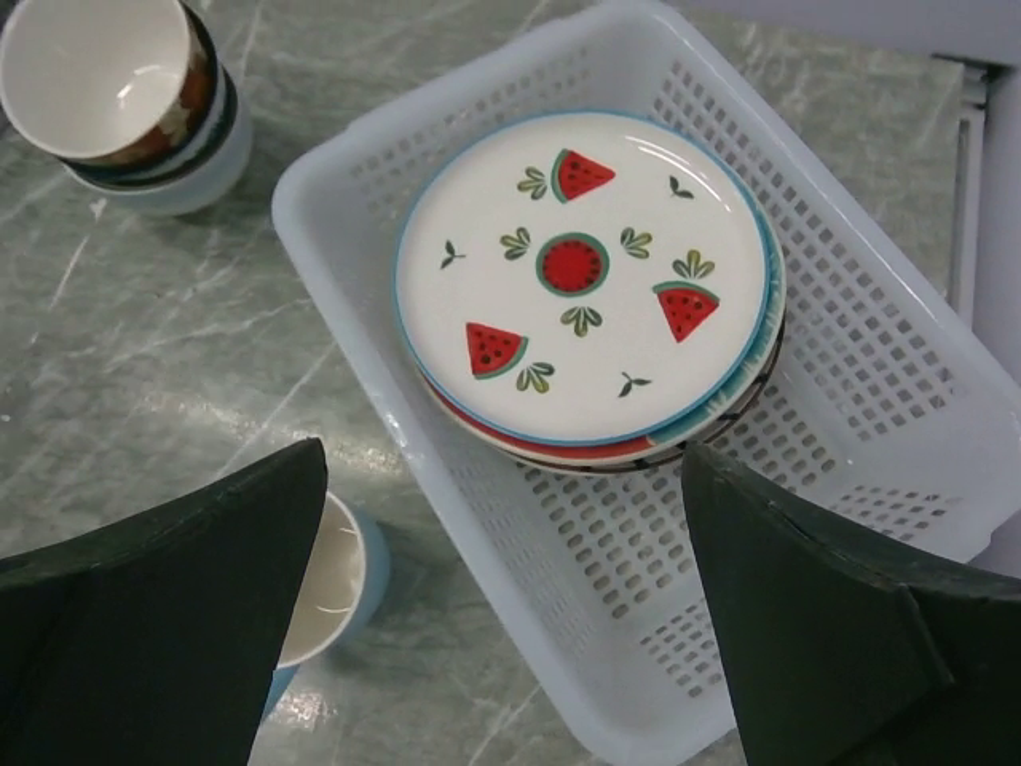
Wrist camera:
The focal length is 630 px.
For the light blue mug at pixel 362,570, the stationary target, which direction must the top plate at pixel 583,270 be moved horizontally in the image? left
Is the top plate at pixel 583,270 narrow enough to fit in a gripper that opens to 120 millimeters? No
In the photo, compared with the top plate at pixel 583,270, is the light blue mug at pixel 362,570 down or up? down
